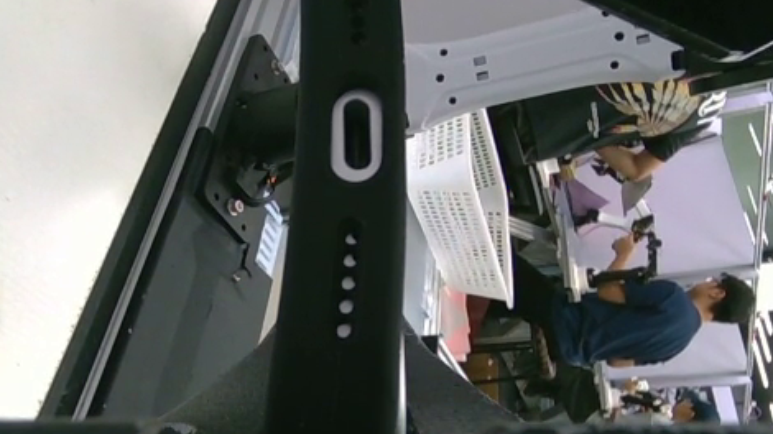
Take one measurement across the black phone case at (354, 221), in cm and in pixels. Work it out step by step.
True span: about 1.2 cm
Endpoints: (292, 218), (404, 225)
Apparent span = sqrt((404 - 292)^2 + (225 - 218)^2) = 112 px
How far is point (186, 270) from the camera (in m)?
0.458
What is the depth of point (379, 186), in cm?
7.0
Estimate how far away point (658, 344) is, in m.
2.930
